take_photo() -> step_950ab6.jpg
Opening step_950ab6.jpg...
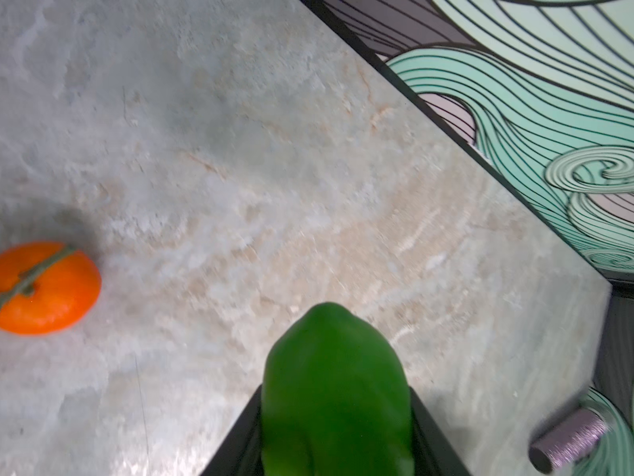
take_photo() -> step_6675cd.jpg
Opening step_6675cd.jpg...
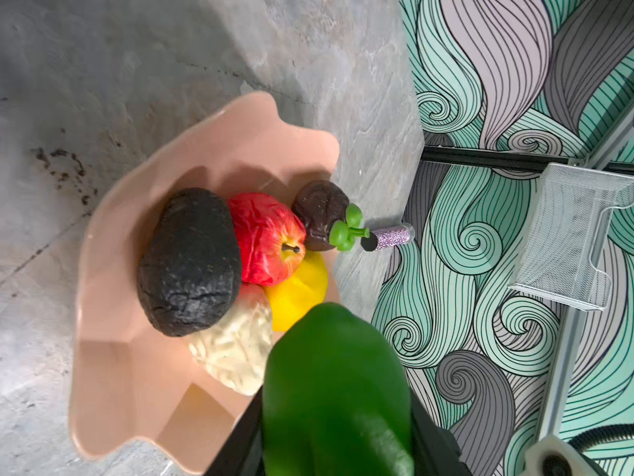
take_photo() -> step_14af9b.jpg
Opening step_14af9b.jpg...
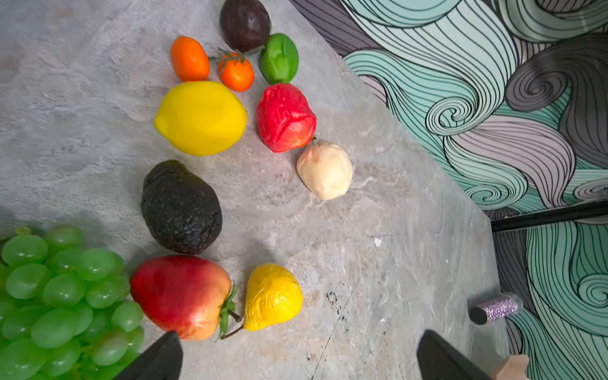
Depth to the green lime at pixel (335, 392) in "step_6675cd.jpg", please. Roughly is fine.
About 69 mm from the camera.
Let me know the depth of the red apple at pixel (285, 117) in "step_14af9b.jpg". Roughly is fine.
Around 280 mm.
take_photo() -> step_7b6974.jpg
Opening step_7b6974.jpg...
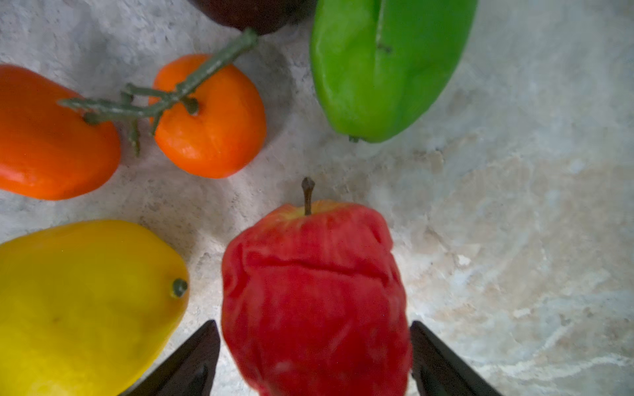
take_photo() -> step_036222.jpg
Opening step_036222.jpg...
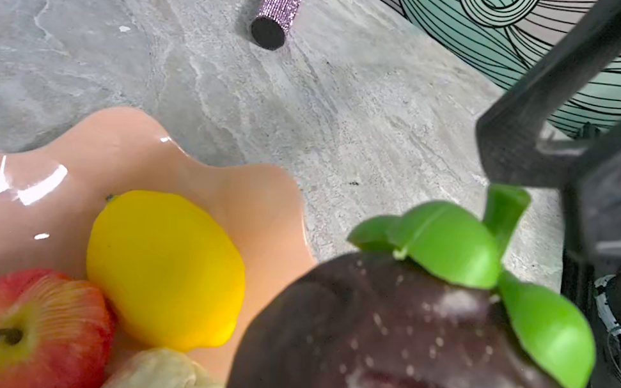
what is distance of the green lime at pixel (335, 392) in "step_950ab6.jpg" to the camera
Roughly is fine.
The green lime at pixel (335, 392) in "step_950ab6.jpg" sits about 69 mm away.
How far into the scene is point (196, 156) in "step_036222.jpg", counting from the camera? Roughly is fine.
About 350 mm from the camera.
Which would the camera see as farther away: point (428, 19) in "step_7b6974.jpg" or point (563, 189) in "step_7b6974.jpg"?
It would be point (563, 189) in "step_7b6974.jpg".
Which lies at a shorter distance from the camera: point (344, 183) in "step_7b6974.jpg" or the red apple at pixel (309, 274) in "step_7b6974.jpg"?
The red apple at pixel (309, 274) in "step_7b6974.jpg" sits closer.
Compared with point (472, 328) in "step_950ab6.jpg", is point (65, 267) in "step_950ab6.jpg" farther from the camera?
no
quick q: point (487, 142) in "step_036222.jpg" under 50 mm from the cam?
no
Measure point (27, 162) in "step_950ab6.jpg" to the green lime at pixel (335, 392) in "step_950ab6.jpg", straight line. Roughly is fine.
About 191 mm apart.
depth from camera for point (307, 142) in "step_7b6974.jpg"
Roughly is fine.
Around 108 mm.
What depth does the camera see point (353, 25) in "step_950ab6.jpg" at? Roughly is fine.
Maybe 244 mm.
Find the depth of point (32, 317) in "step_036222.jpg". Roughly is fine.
That's 196 mm.
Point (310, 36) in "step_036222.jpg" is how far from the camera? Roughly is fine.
The camera is 479 mm from point (310, 36) in "step_036222.jpg".
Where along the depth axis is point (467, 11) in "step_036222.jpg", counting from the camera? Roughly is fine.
It's 593 mm away.
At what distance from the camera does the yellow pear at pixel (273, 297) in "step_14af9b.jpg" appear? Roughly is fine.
The camera is 218 mm from the yellow pear at pixel (273, 297) in "step_14af9b.jpg".
